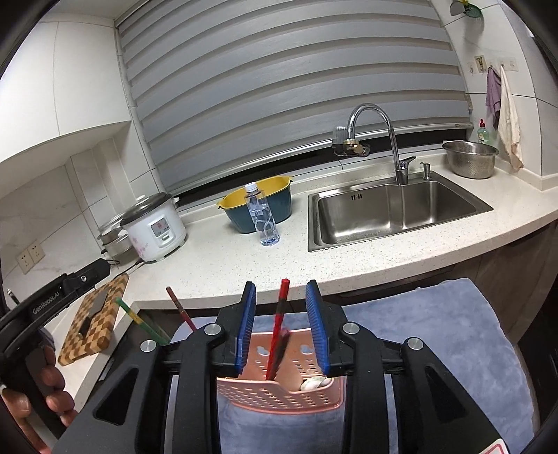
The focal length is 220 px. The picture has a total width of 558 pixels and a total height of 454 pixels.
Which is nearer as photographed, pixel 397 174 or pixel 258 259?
pixel 258 259

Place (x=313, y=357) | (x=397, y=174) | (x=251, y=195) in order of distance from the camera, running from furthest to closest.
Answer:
1. (x=397, y=174)
2. (x=251, y=195)
3. (x=313, y=357)

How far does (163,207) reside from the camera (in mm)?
730

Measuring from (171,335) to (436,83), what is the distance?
1.53 metres

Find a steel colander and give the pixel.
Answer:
(471, 157)

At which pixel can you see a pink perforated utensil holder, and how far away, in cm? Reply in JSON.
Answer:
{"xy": [279, 395], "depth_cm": 19.8}

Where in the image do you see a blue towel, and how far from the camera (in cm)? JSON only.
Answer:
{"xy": [436, 332], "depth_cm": 26.3}

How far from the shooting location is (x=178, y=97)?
2.609 feet

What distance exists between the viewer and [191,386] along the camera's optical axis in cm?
5.3

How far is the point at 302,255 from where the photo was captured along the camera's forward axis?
52.0 centimetres

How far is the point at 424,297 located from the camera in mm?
337

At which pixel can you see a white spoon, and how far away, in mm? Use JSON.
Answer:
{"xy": [311, 384], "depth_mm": 253}

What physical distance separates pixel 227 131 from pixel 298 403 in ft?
3.21

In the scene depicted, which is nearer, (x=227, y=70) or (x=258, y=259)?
(x=258, y=259)

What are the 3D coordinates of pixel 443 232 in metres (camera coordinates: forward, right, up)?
(0.402, 0.384, 0.005)

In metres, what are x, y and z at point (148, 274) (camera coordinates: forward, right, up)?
(0.691, -0.491, -0.149)

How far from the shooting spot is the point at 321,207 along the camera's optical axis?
2.653ft

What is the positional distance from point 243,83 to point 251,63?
0.11 metres

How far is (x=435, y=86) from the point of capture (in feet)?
2.04

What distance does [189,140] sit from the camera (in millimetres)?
903

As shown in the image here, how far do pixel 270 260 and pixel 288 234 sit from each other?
4.79 inches
